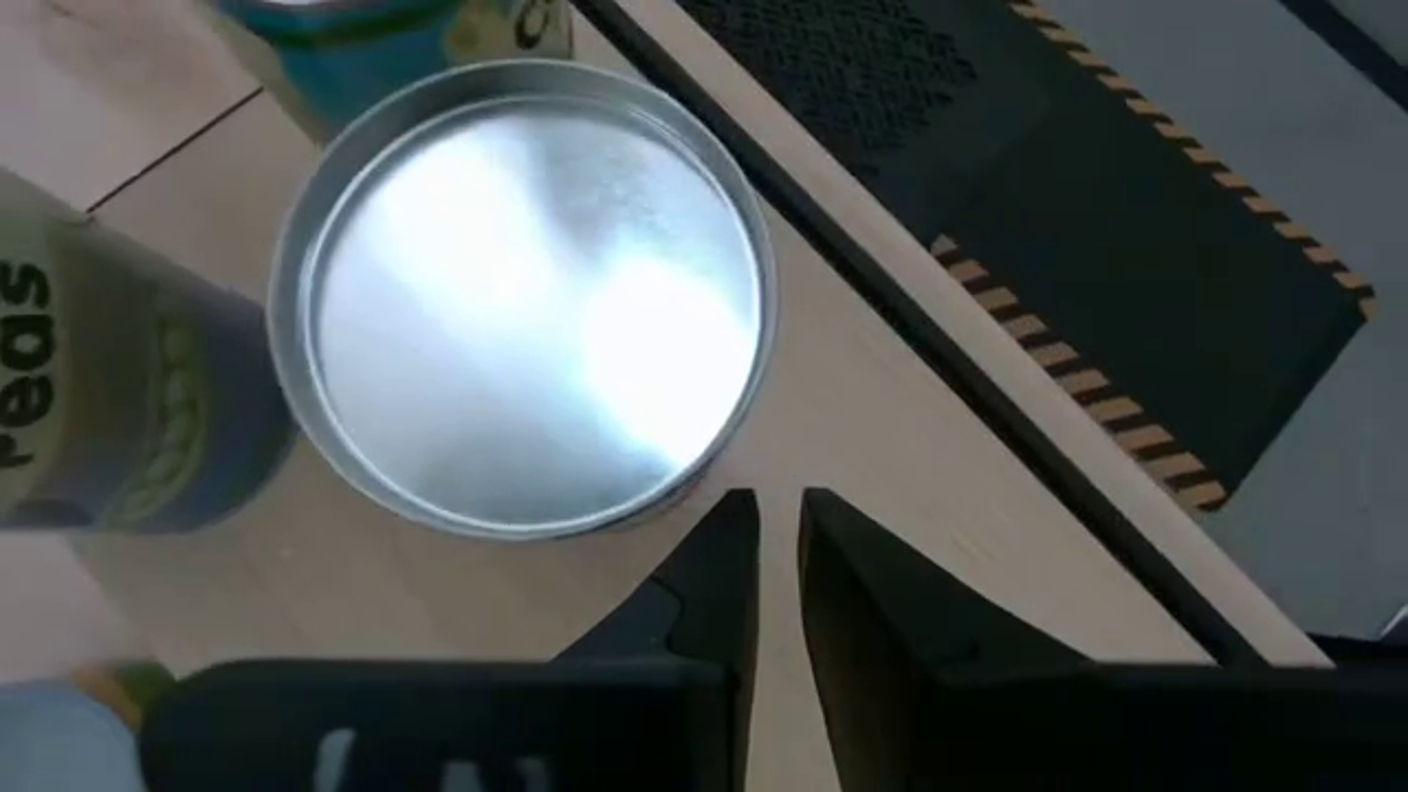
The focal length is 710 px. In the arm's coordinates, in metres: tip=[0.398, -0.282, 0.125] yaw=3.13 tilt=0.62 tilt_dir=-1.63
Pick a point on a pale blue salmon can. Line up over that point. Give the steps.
Pale blue salmon can: at (335, 53)
Spot straight below the gripper: (746, 546)
Error right in the image ~ -0.073 m
Error up in the image ~ 0.073 m
Image right, in the arm's axes = (cos(yaw), sin(yaw)) = (cos(3.13), sin(3.13)) = (-1.000, 0.012)
Image up, in the arm's axes = (-sin(yaw), cos(yaw)) = (-0.012, -1.000)
Move = error right * image right + error up * image up = -0.073 * (-1.000, 0.012) + 0.073 * (-0.012, -1.000) = (0.072, -0.074) m
Goal = tip + move = (0.398, -0.282) + (0.072, -0.074) = (0.470, -0.356) m
Length of the move = sqrt(0.072**2 + (-0.074)**2) = 0.103 m
Lined up before the move (within 0.02 m)? 0.103 >= 0.02, so no
